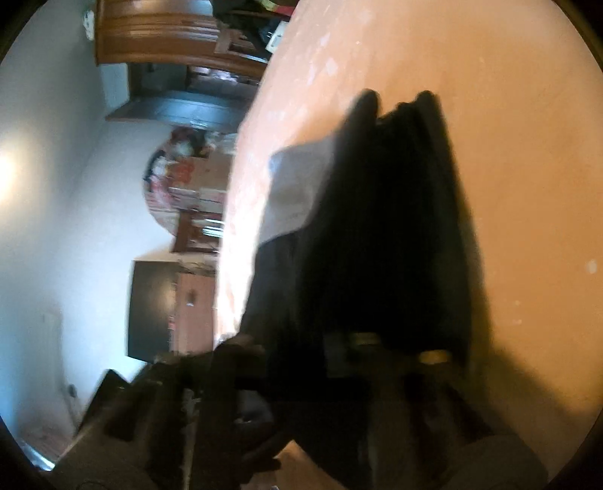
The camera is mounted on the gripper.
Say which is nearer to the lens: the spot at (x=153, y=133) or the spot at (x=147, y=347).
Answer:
The spot at (x=147, y=347)
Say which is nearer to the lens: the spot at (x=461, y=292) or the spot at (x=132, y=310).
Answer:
The spot at (x=461, y=292)
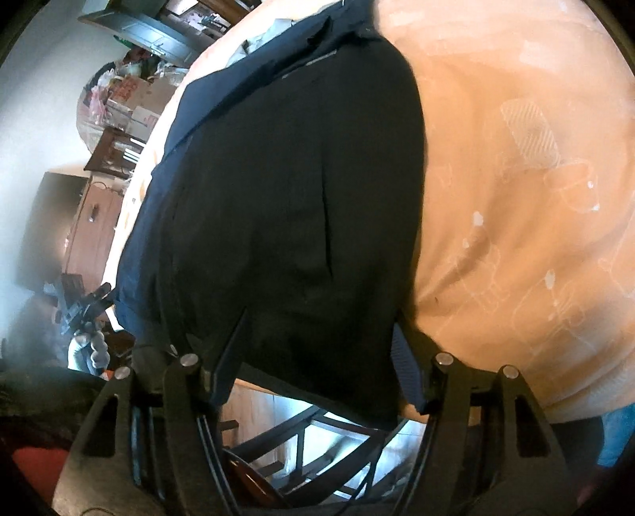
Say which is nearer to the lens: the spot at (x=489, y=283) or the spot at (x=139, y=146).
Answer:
The spot at (x=489, y=283)
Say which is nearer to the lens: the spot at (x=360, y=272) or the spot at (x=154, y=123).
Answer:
The spot at (x=360, y=272)
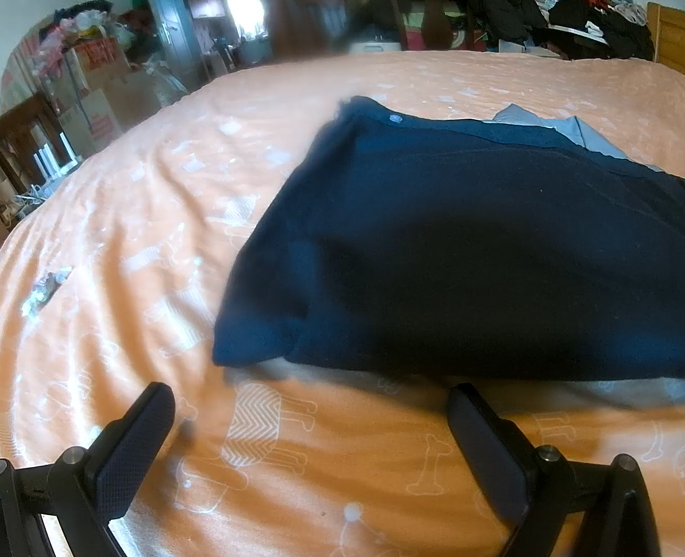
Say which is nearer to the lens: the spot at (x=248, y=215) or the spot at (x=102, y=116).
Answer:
The spot at (x=248, y=215)
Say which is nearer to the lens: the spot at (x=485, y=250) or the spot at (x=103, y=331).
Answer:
The spot at (x=485, y=250)
